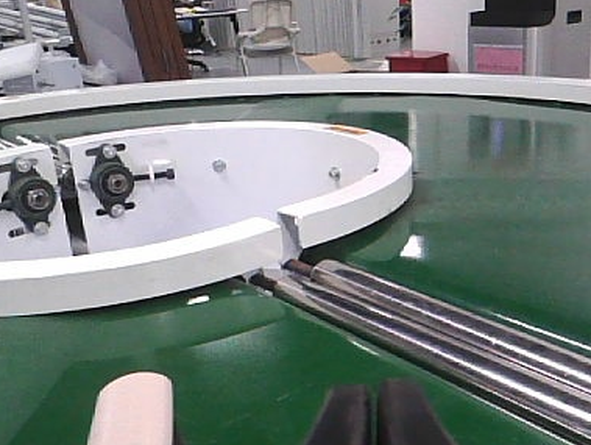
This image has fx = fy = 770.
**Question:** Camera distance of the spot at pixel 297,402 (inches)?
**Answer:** approx. 18.8 in

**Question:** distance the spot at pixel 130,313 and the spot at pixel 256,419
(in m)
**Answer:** approx. 0.201 m

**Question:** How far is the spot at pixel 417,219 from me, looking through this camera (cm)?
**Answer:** approx. 79.9 cm

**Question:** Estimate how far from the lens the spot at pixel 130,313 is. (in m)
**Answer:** approx. 0.630 m

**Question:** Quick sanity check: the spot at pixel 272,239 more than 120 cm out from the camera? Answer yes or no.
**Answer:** no

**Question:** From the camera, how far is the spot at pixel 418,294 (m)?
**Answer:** approx. 0.619 m

